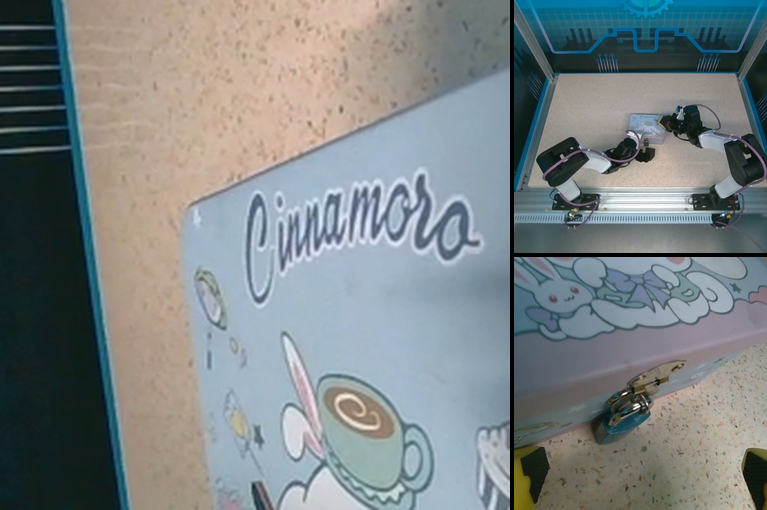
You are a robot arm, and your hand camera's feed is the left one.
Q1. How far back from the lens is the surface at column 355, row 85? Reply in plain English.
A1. It's roughly 11.4 inches from the lens.

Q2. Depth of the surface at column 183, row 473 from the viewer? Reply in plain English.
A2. The camera is 21.0 inches from the surface at column 183, row 473.

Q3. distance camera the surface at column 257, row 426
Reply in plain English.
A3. Approximately 7.7 inches.

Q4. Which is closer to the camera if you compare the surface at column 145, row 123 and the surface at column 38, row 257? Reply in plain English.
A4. Looks like the surface at column 145, row 123.

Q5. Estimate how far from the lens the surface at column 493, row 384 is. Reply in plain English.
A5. It's about 4.5 inches away.

